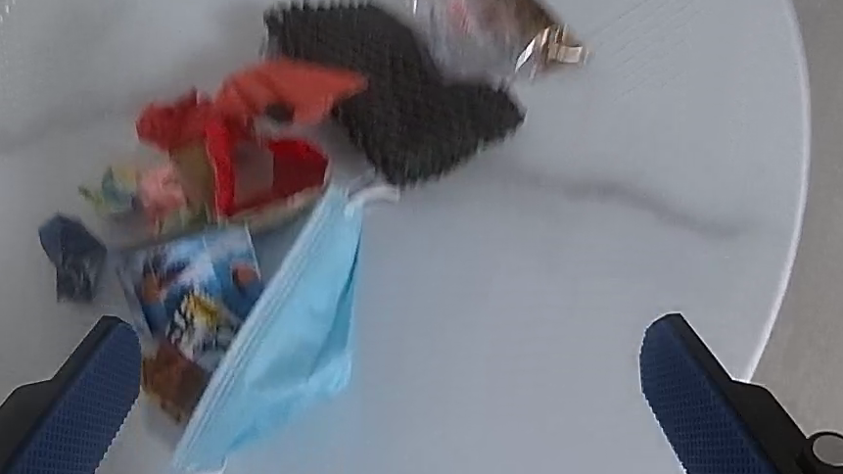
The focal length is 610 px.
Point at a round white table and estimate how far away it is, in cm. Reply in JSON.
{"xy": [587, 292], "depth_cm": 27.9}
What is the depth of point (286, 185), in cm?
28.2
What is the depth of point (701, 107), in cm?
32.5
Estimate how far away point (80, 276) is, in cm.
32.7
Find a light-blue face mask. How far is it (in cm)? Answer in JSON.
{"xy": [294, 341], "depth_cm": 24.9}
